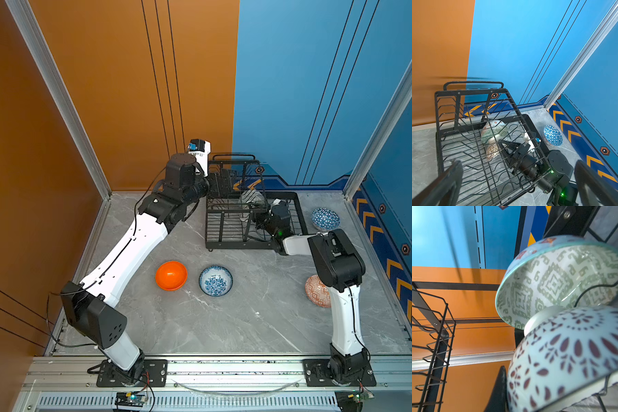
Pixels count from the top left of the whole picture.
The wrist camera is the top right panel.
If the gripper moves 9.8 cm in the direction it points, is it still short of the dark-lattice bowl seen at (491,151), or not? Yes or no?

Yes.

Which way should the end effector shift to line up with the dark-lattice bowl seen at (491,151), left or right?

Left.

